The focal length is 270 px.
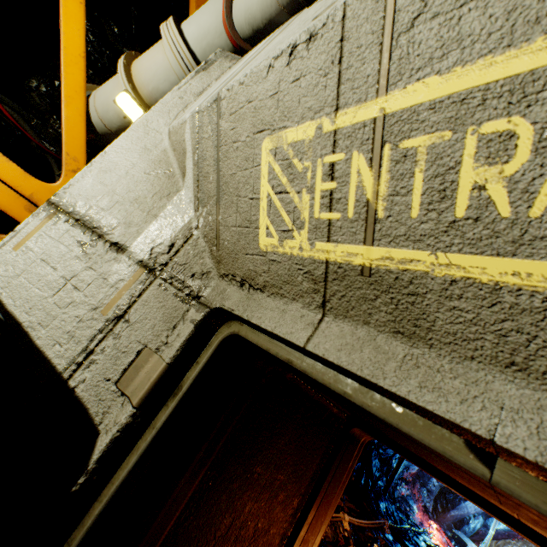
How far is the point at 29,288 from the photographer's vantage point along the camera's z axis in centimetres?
132

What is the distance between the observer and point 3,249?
1406 mm

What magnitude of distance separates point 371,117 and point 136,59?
8.99 feet

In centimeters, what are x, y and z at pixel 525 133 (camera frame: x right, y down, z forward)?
(41, -23, 44)

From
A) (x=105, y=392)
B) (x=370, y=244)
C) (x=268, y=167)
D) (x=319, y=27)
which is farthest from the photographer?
(x=105, y=392)

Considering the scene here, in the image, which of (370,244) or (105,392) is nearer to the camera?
(370,244)

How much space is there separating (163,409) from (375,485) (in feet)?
46.1

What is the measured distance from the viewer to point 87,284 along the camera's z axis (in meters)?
1.31

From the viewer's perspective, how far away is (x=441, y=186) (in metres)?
0.54

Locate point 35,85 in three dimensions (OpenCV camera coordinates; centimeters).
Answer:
(-329, -260, 379)

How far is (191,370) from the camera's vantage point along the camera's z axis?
1.16 meters

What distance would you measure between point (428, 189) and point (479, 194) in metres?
0.09

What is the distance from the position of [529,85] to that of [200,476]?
5.33 feet

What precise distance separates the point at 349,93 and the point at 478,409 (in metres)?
0.74

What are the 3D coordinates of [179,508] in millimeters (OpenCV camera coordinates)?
(-405, 1016, 1185)

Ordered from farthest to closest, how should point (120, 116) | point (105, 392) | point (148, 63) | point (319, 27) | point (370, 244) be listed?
1. point (120, 116)
2. point (148, 63)
3. point (105, 392)
4. point (319, 27)
5. point (370, 244)

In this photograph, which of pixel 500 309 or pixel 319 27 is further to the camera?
pixel 319 27

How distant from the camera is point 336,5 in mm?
722

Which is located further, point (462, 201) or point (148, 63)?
point (148, 63)

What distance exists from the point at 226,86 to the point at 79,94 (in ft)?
8.23

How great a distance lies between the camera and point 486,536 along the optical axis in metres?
17.4

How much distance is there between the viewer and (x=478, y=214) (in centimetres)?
50

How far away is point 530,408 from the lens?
1.47 feet
